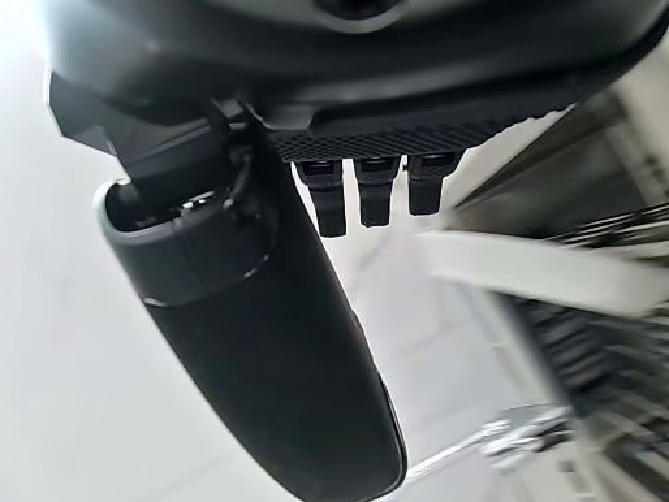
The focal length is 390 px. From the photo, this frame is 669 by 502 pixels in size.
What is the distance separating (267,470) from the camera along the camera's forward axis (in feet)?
0.227

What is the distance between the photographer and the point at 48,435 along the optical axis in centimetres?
60.5

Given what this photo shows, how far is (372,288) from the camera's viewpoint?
584 mm

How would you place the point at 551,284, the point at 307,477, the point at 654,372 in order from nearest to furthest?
the point at 307,477
the point at 551,284
the point at 654,372

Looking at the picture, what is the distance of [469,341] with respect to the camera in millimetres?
565

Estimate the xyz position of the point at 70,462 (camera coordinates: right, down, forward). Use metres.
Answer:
(-0.418, 0.336, 0.601)

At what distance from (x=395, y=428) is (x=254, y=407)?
28 mm

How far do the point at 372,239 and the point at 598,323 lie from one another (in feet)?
0.963

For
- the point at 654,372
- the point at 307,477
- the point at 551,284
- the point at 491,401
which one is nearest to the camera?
the point at 307,477

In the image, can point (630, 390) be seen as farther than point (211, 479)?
No

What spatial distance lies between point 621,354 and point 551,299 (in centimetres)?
23.8

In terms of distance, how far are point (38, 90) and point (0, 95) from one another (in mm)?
70

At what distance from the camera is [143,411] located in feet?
1.970

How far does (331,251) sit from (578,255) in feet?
1.338

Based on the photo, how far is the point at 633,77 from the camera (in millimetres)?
135

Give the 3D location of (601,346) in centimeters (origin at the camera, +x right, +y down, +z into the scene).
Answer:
(26.5, 9.6, 39.5)

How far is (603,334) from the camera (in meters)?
0.392

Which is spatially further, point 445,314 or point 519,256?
point 445,314

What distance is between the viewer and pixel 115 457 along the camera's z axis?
1.965 ft

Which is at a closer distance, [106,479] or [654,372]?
[654,372]

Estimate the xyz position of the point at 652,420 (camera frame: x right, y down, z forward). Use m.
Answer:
(0.292, 0.156, 0.363)

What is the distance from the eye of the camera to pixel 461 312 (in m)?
0.567

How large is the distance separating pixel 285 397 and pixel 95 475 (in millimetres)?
732
